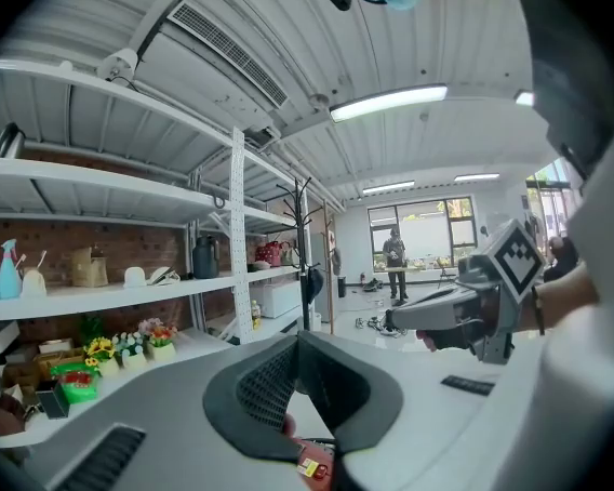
Input: Estimate the camera's range to the point at <292, 119>. Round it.
Output: 1.8 m
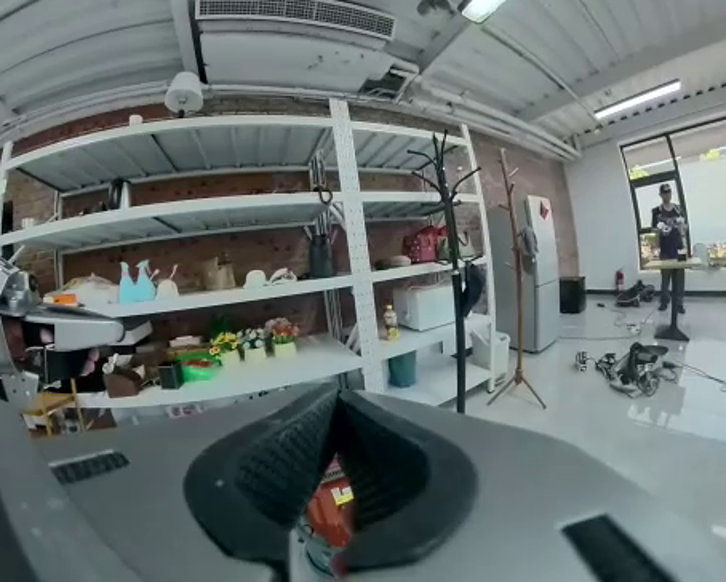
Input: Estimate the camera's range to the point at <443, 392>. Round it.
Output: 1.5 m
